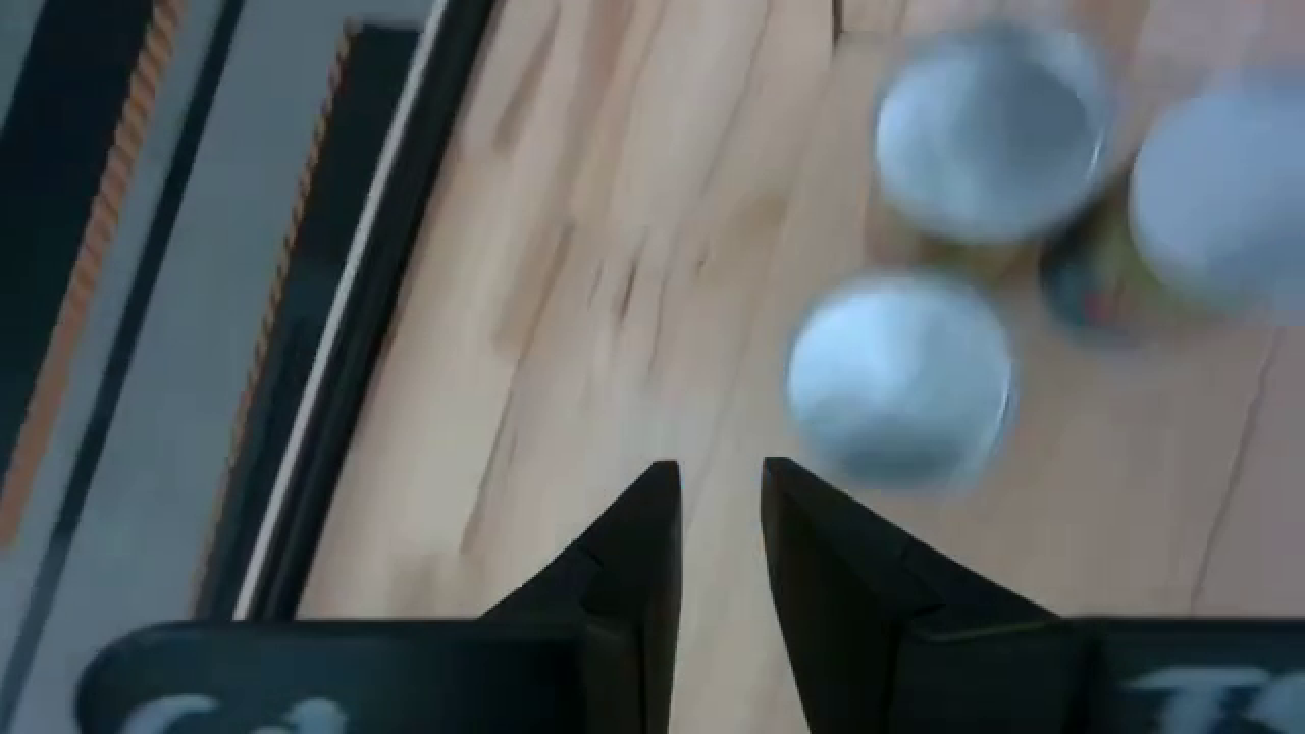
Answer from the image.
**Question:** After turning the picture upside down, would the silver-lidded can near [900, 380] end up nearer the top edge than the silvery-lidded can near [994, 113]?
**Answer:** yes

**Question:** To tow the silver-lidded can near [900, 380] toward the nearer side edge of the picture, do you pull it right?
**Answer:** yes

